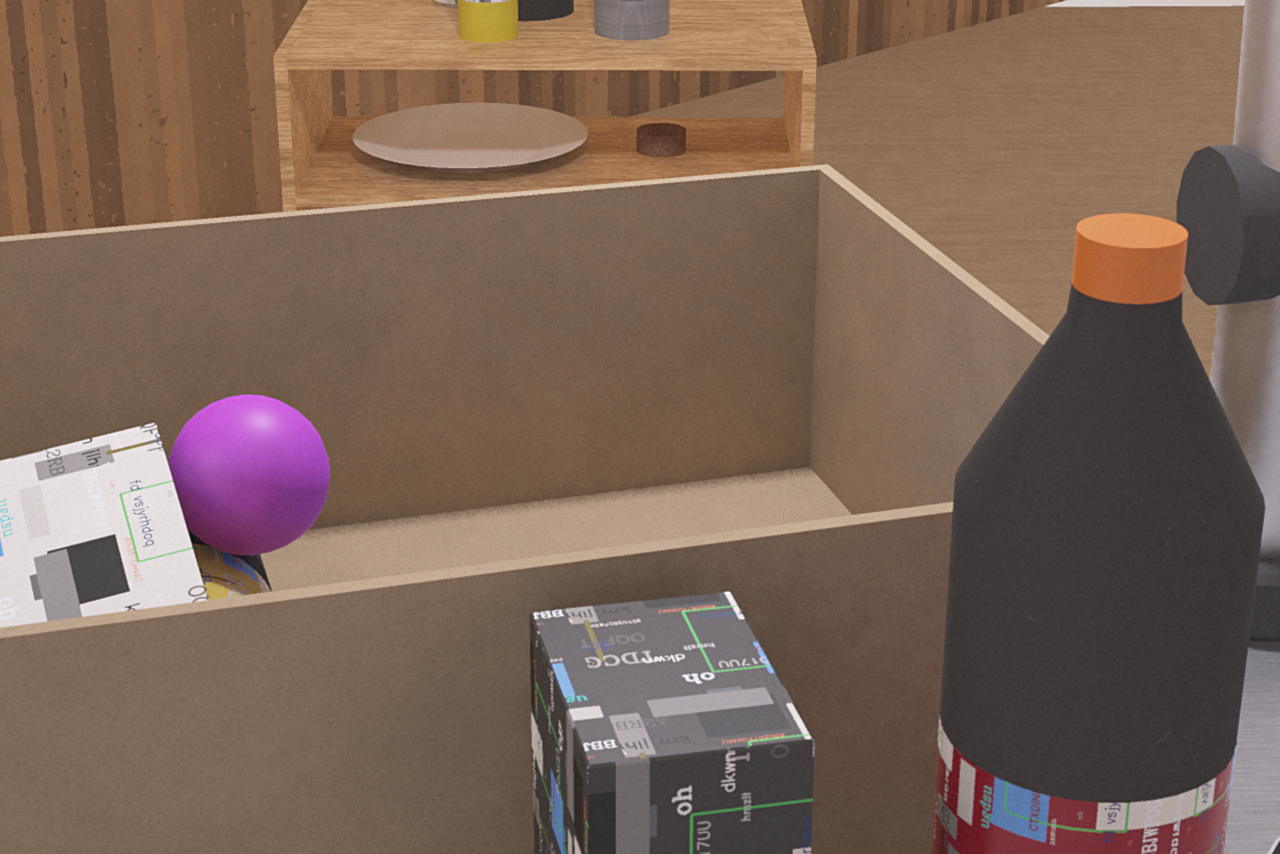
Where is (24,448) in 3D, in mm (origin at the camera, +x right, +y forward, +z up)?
(-297, 1089, -10)

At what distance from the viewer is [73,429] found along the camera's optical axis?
1093 millimetres

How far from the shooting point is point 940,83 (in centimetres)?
487.9

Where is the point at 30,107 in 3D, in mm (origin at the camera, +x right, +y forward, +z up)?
(-983, 3646, 516)

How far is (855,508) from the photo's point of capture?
1161mm

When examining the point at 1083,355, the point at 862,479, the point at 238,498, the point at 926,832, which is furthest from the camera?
the point at 862,479

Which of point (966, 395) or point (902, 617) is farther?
point (966, 395)

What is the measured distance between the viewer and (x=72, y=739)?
2.359 ft

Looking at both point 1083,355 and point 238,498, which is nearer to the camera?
point 1083,355

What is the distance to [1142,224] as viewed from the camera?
625 millimetres

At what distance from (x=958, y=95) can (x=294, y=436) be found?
4014mm

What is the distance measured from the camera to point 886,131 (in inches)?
178.53

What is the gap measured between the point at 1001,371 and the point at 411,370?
31.5 cm

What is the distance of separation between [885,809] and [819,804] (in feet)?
0.09

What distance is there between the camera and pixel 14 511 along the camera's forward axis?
2.897 ft

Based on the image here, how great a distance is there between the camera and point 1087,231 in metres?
0.62

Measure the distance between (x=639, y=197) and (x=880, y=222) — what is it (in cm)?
12.6
